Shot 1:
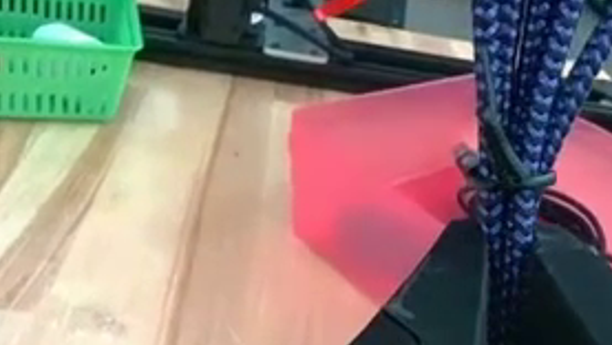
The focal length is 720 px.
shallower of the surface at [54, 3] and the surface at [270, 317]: surface at [270, 317]
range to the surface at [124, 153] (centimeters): 45.6
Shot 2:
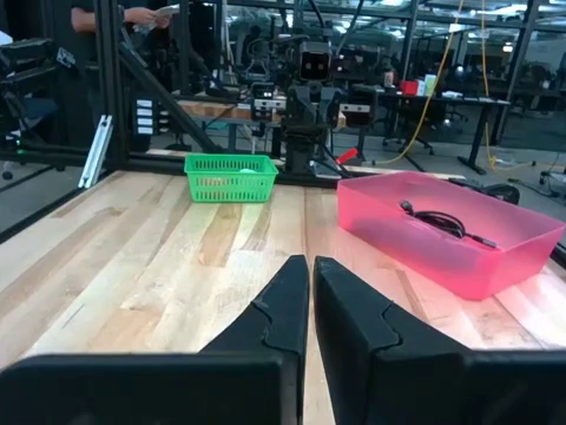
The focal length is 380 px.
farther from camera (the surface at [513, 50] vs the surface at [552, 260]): surface at [513, 50]
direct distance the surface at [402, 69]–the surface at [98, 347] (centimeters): 449.0
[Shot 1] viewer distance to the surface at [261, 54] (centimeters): 57.8
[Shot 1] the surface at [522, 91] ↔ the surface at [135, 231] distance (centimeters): 32.2
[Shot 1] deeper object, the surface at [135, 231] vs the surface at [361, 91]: surface at [361, 91]
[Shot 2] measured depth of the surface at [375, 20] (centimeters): 416.4
